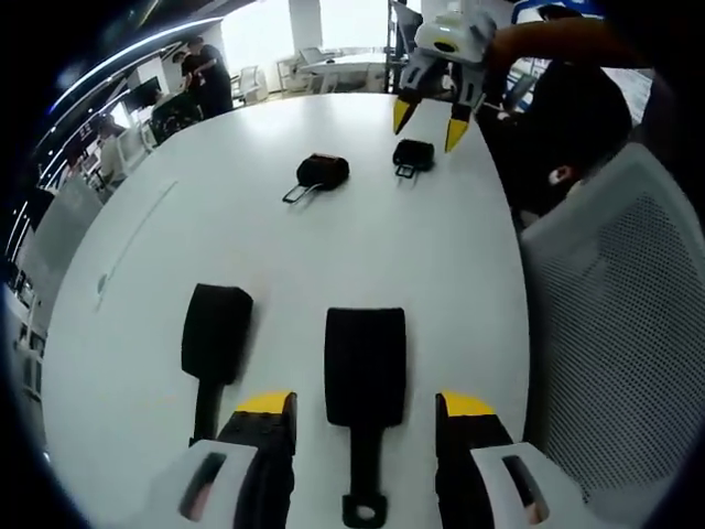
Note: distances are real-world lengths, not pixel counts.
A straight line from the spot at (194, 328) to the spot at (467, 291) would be 21.3 cm long.
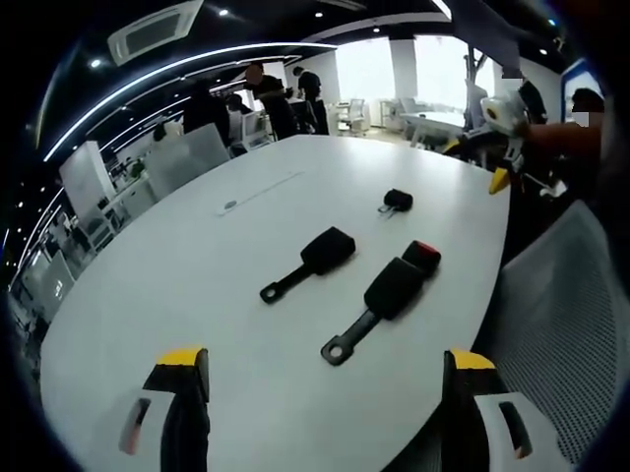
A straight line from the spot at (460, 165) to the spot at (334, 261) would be 57.8 cm long.
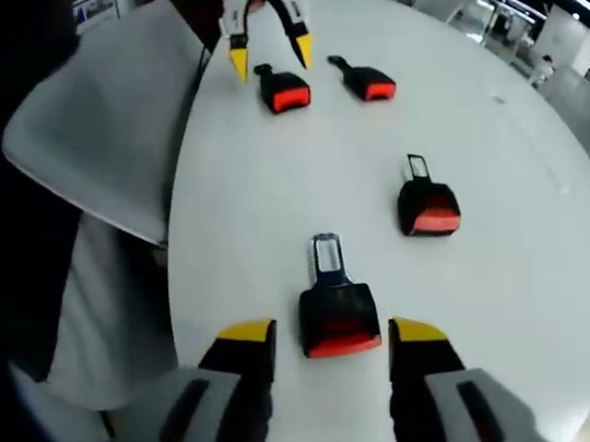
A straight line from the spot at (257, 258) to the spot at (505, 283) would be 23.2 cm long.
